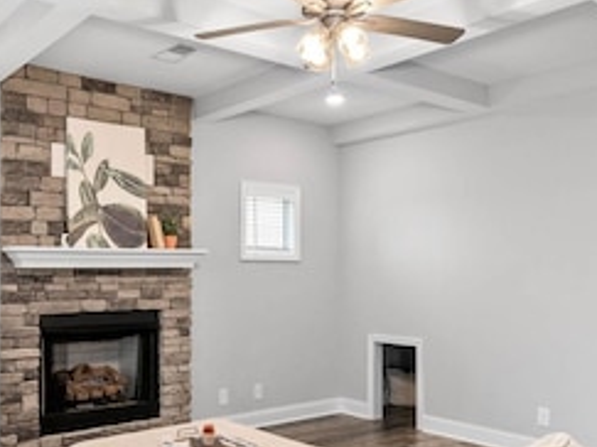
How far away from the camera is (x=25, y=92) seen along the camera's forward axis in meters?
4.46

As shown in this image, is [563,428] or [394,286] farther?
[394,286]

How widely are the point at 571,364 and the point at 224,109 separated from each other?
122 inches

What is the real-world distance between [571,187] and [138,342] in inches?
132

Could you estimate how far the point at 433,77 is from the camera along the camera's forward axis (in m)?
4.86

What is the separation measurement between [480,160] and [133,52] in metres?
2.80

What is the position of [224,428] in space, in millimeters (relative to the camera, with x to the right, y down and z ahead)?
(-389, 1063, 3373)

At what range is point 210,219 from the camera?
5.51m

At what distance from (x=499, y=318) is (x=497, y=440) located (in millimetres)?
931

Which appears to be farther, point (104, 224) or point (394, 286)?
point (394, 286)

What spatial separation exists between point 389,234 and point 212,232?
1613 millimetres

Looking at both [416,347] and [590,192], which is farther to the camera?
[416,347]

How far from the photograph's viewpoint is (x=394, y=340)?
596cm

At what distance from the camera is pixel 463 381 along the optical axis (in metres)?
5.42

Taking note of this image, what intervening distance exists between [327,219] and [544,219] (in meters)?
2.03

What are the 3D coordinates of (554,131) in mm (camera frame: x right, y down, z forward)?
(1789, -634, 5049)

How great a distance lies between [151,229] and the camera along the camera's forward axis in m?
5.02

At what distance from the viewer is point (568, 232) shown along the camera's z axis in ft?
16.1

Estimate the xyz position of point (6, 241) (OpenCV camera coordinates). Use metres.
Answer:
(-1.96, 0.13, 4.31)

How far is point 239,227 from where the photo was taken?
5683 mm

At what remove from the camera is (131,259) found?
188 inches
